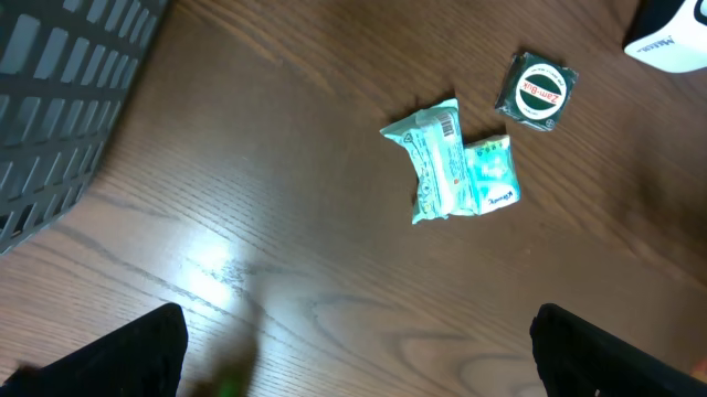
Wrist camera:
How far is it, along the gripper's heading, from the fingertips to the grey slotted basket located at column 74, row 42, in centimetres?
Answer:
14.7 cm along the approach axis.
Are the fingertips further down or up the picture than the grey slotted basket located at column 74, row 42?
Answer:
In the picture, the fingertips appear further down.
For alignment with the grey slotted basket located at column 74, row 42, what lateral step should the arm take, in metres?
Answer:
0.158 m to the left, approximately.
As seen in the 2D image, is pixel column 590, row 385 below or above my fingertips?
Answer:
Pixel column 590, row 385 appears below the fingertips in the 2D image.
